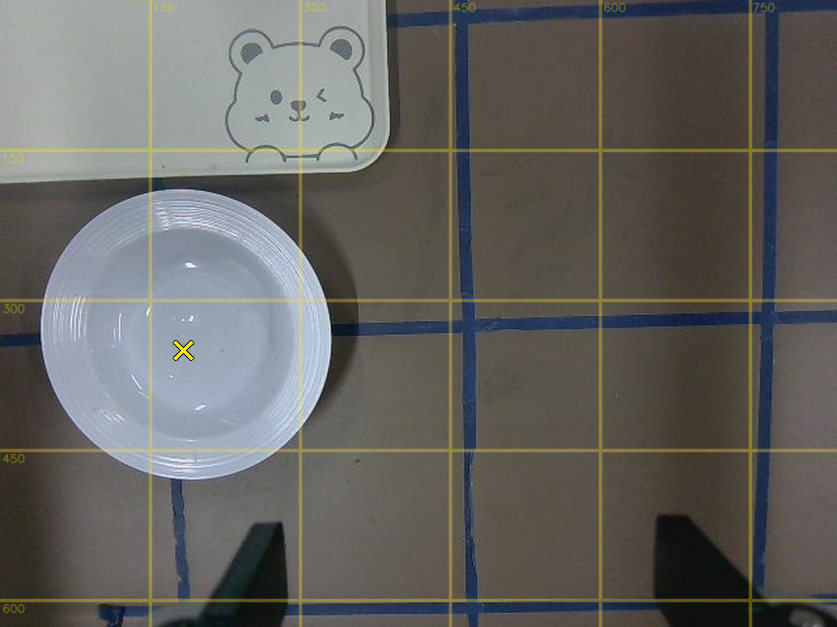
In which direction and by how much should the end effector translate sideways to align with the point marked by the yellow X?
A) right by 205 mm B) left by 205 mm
B) left by 205 mm
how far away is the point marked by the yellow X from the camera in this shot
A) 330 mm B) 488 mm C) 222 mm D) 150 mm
B) 488 mm
